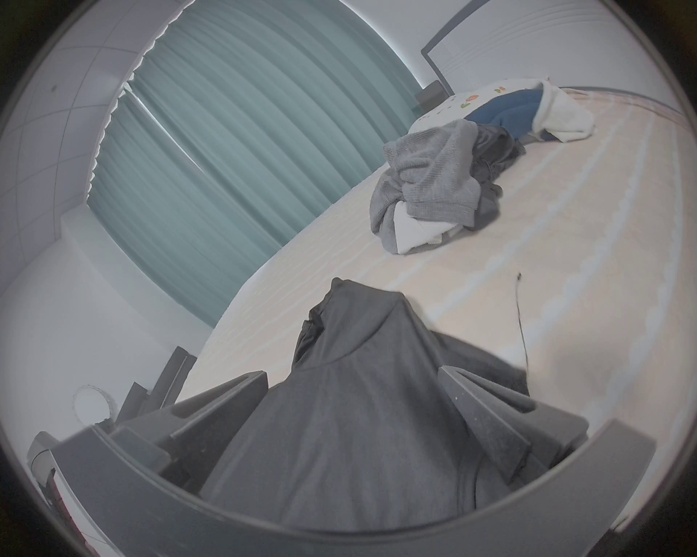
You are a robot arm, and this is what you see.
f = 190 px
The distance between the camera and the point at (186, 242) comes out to 1.497 m.
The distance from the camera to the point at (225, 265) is 1.699 m.
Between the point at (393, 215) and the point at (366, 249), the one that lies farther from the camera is the point at (366, 249).
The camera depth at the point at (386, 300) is 0.216 m.
